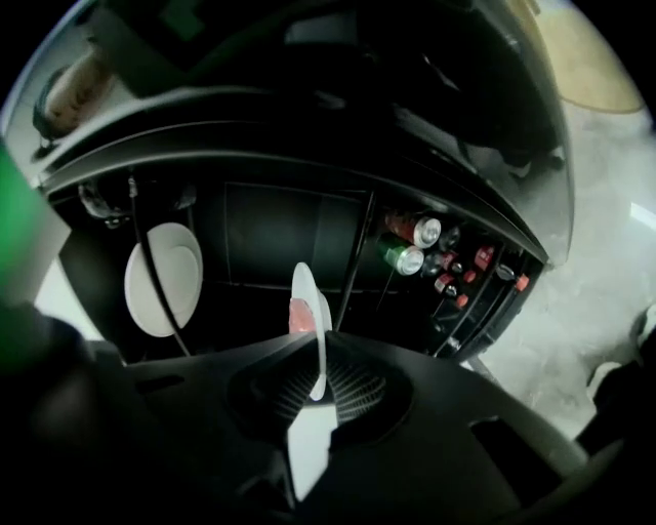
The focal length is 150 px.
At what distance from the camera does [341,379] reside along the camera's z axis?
0.09 metres

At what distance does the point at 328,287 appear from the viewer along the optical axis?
0.39 metres

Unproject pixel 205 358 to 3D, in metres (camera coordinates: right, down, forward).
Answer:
(-0.054, 0.044, 0.051)

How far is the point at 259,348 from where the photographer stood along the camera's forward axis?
72mm

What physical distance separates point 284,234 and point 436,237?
29.4 centimetres

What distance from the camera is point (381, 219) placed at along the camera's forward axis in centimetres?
34.3

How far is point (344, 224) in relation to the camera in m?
0.33

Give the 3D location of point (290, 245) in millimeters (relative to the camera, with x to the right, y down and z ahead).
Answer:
(-79, -27, 325)

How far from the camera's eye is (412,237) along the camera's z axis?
253 mm

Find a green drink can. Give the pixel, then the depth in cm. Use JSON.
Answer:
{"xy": [400, 258], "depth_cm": 28.0}

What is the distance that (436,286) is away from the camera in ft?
1.28

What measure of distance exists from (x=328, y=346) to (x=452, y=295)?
0.42 m

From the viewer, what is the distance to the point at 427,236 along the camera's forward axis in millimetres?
243

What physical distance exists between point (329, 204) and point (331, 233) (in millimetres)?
61

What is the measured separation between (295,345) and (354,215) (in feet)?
0.95

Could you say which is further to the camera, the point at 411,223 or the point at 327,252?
the point at 327,252

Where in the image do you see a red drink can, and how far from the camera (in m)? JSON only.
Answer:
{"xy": [415, 231], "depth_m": 0.246}

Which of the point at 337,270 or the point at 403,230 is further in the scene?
the point at 337,270
